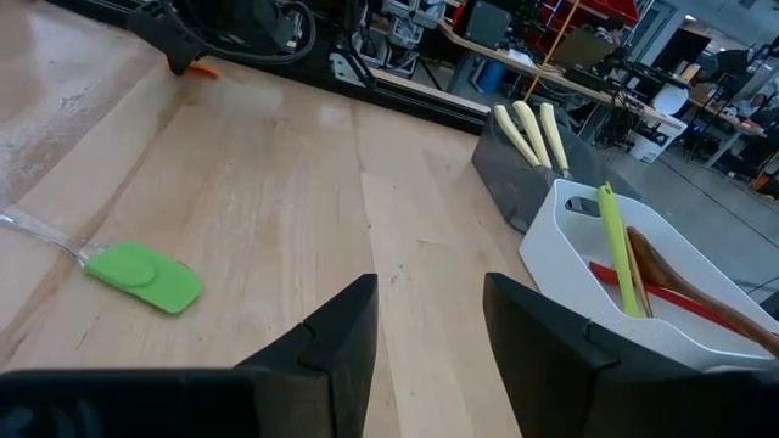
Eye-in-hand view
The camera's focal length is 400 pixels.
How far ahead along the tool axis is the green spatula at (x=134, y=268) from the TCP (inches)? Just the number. 4.3
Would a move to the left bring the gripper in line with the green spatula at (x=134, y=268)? yes
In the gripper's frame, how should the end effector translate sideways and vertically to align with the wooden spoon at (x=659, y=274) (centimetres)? right: 22.8 / down: 11.1
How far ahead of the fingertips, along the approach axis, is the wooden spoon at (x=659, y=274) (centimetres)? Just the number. 21.8
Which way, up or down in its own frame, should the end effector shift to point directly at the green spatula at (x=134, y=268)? down
